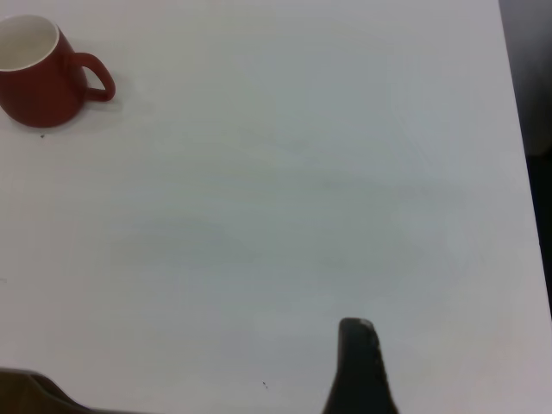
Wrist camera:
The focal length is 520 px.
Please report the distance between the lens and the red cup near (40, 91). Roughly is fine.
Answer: 21 inches
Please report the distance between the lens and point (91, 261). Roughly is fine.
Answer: 20 inches
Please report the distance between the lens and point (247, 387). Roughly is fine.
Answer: 18 inches
